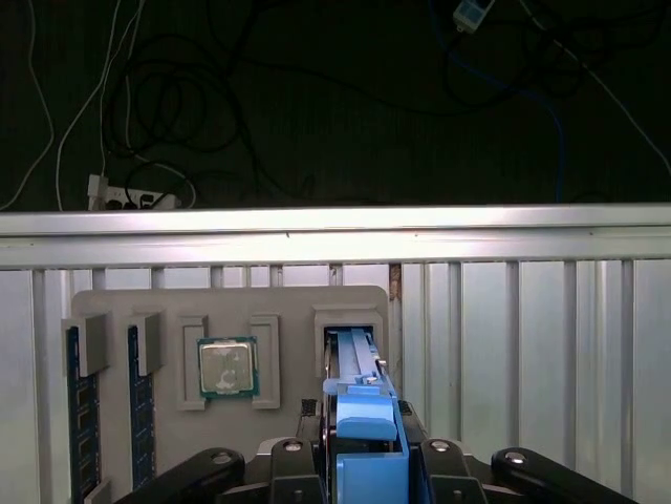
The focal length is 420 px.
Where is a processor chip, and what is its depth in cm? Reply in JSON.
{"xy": [228, 369], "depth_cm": 25.9}
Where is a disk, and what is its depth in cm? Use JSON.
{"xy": [362, 415], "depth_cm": 12.7}
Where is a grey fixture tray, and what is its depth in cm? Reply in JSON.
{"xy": [283, 305], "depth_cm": 27.1}
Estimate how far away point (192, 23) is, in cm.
109.8
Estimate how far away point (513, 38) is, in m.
1.107
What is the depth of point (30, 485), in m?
0.279
